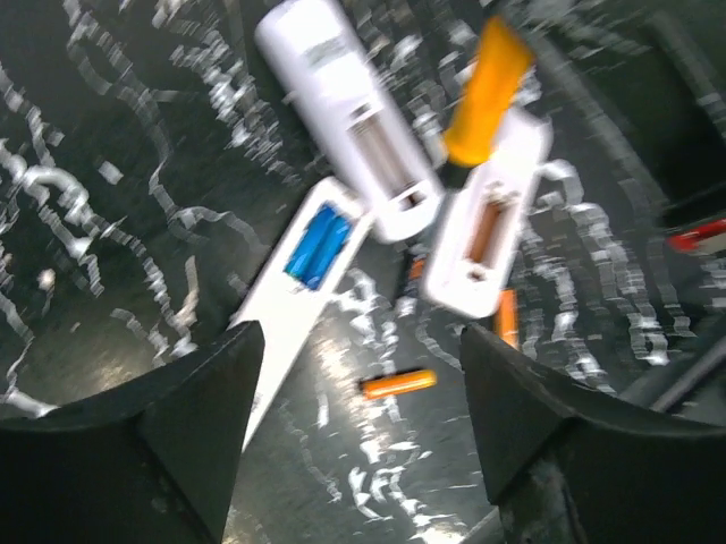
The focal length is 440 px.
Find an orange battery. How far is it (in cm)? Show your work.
Position in the image: (416, 380)
Endpoints: (363, 392), (436, 376)
Span in the image = √((436 - 363)² + (392 - 376)²) = 75 px
Physical span ≈ 4.6 cm
Depth = focal length × physical span / span in the image = 440 × 4.6 / 75 = 27.0 cm
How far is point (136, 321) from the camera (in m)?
0.220
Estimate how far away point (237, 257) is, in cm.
23.7
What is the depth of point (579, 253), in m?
0.312
